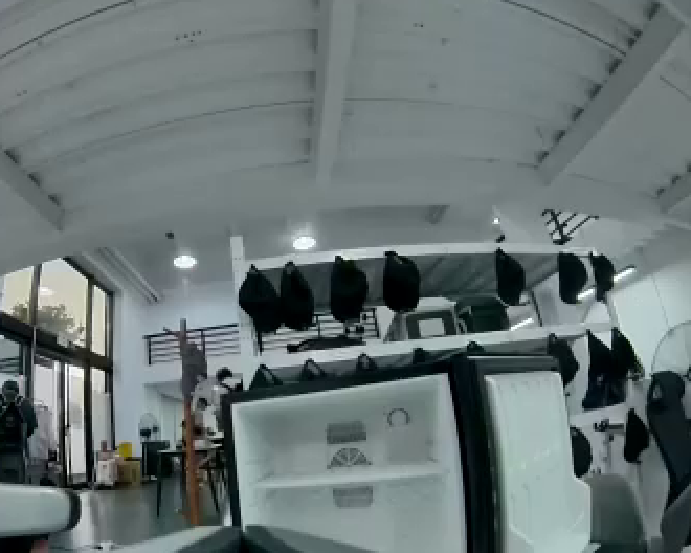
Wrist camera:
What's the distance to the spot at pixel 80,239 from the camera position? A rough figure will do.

~186cm

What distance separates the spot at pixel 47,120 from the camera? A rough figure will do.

~125cm

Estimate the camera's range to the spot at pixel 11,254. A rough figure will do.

~168cm

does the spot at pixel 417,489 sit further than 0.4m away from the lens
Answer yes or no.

Yes

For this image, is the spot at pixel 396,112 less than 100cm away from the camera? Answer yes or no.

No

